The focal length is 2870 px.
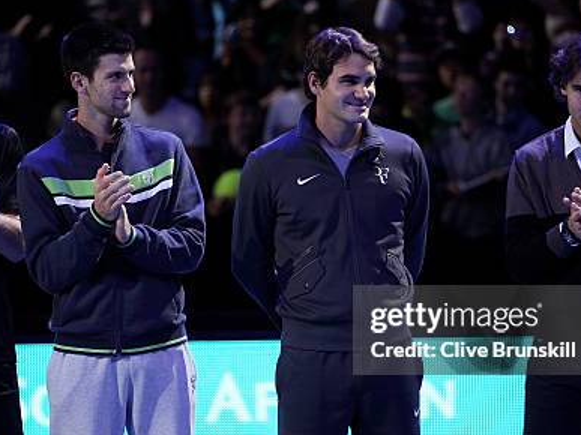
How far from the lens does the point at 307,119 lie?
973 cm

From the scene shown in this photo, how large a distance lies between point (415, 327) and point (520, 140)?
11.0 ft

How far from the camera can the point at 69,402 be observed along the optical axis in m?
9.19

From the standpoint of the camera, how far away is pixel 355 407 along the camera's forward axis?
30.5ft

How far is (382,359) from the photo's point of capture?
9.25 m

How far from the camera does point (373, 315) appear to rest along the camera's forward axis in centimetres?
926

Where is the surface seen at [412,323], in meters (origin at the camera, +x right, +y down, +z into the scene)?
(0.57, 0.49, 13.39)

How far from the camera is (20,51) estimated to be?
17.4m

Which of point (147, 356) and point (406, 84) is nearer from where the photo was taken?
point (147, 356)

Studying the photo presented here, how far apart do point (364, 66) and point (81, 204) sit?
3.37 ft

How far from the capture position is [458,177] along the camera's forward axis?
16274mm

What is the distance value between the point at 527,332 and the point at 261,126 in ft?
16.5

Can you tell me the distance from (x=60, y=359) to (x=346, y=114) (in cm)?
123

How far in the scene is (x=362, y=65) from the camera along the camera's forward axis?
941 centimetres

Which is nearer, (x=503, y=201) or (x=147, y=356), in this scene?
(x=147, y=356)

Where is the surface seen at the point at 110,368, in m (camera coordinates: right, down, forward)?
(-0.58, 0.48, 9.19)

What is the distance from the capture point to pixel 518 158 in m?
10.0

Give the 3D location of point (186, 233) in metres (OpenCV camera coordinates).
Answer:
(-0.34, 0.05, 9.36)

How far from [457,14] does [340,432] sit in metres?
8.89

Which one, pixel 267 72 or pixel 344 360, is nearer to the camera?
pixel 344 360

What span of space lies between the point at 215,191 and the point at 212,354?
3.08 meters
